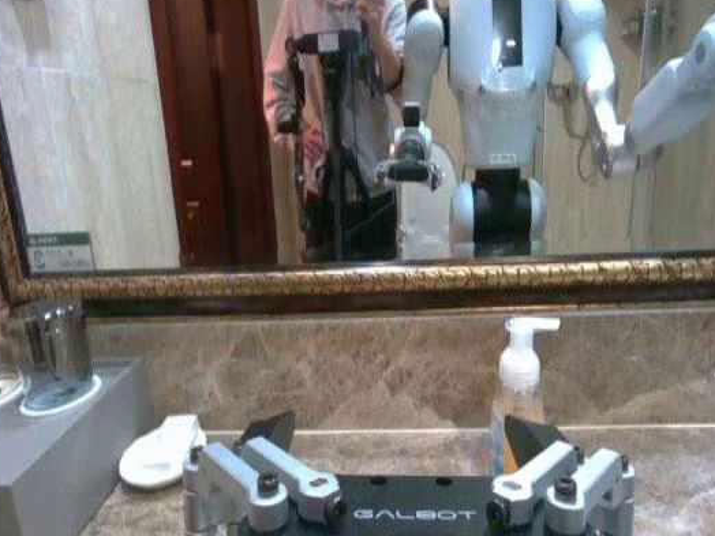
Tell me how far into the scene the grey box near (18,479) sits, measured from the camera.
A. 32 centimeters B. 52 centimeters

A

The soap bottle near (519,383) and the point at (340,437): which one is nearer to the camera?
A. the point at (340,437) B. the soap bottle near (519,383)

B

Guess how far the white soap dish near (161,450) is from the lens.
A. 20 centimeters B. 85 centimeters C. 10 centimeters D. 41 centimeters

D

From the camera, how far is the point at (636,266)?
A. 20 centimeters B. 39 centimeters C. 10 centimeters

B

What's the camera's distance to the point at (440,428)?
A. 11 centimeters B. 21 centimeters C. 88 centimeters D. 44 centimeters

D

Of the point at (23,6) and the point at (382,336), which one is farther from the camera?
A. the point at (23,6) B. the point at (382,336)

A

